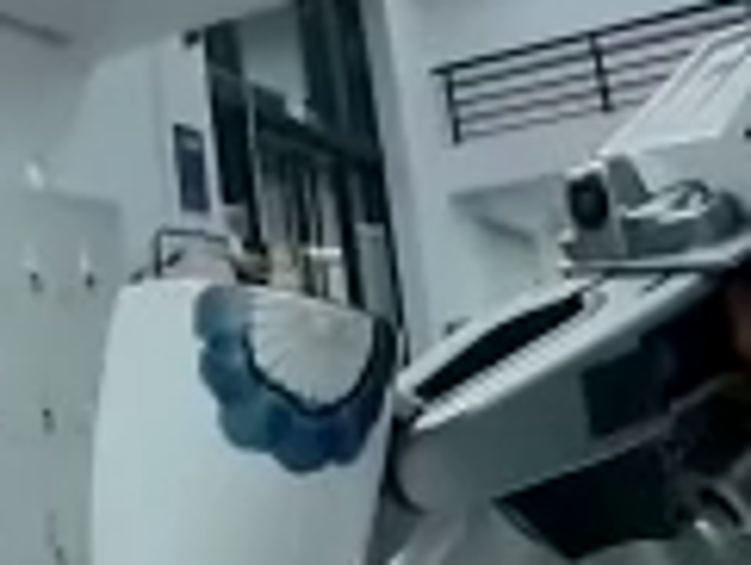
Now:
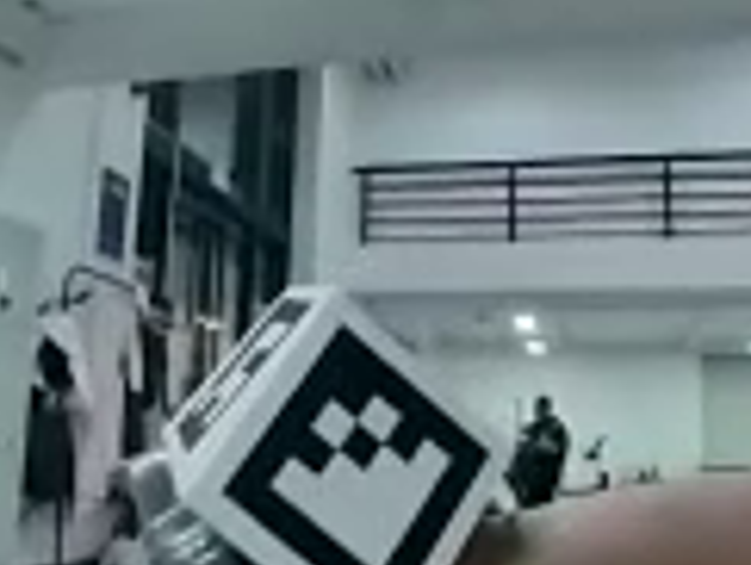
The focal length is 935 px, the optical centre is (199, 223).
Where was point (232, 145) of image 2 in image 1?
[304, 73]
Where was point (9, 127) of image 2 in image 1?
[66, 106]
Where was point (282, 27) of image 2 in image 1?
out of view
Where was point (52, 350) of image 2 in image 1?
hidden
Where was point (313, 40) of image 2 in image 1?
out of view
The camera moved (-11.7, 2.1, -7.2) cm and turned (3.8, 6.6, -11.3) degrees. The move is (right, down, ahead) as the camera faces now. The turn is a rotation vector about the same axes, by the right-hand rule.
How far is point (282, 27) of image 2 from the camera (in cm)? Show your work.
Match in image 1: out of view, so can't triangulate
Depth by eye ~ 379.6 cm
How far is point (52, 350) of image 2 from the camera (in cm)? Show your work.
Match in image 1: hidden, so can't triangulate
Depth by eye ~ 401.7 cm
